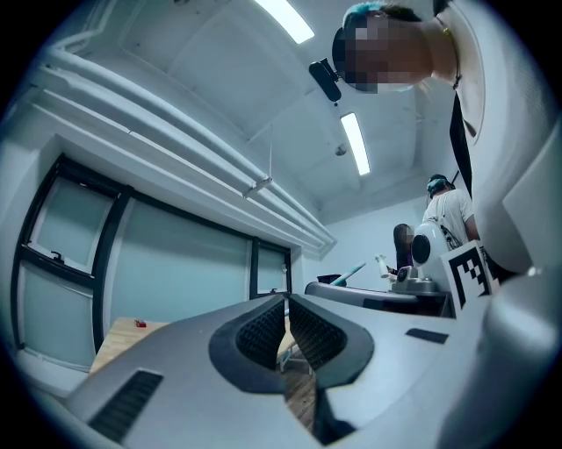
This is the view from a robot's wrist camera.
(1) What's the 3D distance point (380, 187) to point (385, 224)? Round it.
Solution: Around 3 feet.
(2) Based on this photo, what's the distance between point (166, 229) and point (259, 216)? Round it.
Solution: Around 4 feet.
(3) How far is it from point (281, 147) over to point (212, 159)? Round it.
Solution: Around 5 feet.
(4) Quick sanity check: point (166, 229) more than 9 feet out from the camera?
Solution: No.
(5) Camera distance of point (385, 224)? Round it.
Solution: Around 8 feet.
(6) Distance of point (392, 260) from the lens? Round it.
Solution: Around 7 feet.
